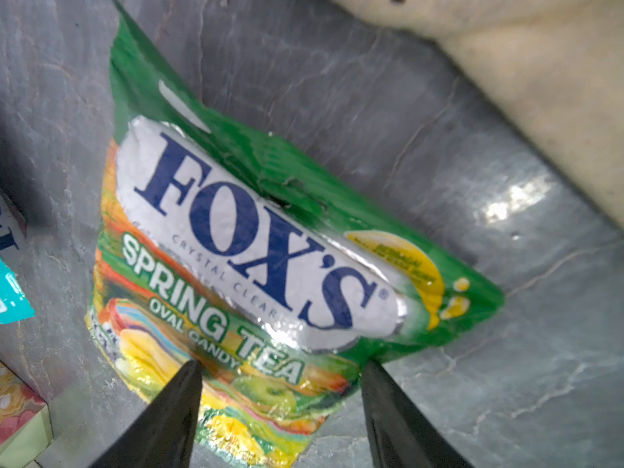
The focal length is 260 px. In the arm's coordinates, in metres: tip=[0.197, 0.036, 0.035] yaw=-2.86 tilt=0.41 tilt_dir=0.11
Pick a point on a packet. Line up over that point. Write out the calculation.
Packet: at (257, 273)
Where the gripper would land: (277, 375)
Error right in the picture: about -0.001 m
Error up in the picture: about 0.046 m
Picture right, in the arm's axes = (cos(yaw), sin(yaw)) = (cos(-2.86), sin(-2.86)) = (-0.961, -0.278)
Picture up, in the arm's axes = (-sin(yaw), cos(yaw)) = (0.278, -0.961)
Move = error right * picture right + error up * picture up = -0.001 * (-0.961, -0.278) + 0.046 * (0.278, -0.961) = (0.014, -0.044) m
Target = tip + move = (0.197, 0.036) + (0.014, -0.044) = (0.211, -0.008) m
Length of the move = sqrt(0.014^2 + (-0.044)^2) = 0.046 m
Already lined up (within 0.02 m)? 0.046 >= 0.02, so no
